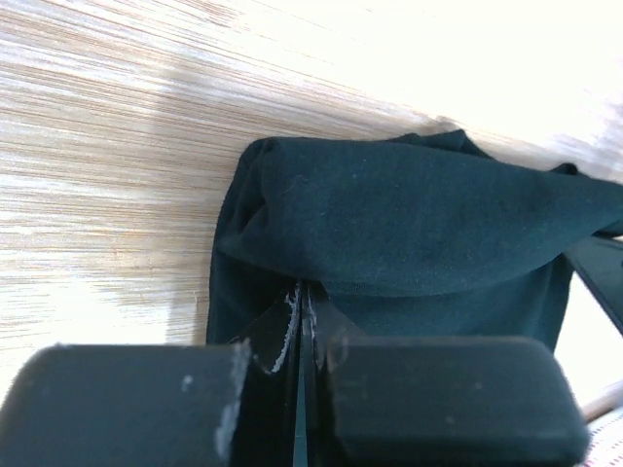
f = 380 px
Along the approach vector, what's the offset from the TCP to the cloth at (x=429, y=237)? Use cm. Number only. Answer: 1.2
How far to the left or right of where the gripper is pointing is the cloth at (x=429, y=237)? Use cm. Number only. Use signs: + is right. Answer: 4.9
